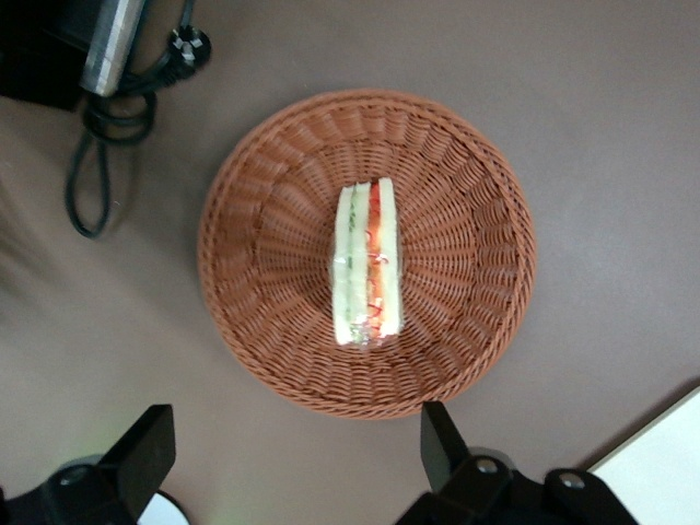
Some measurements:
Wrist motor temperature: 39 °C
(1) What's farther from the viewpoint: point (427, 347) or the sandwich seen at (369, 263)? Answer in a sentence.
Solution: Of point (427, 347) and the sandwich seen at (369, 263), the one with the larger depth is point (427, 347).
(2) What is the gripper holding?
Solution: The gripper isn't holding or touching anything.
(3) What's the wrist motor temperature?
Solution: 39 °C
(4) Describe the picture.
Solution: A wrapped sandwich lies in a round woven basket on a grey surface, with a black cable at the top left and black gripper fingers at the bottom.
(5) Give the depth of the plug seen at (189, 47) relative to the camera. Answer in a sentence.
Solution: The picture puts the plug seen at (189, 47) at a depth of 14.4 in.
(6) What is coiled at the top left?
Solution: A black cable
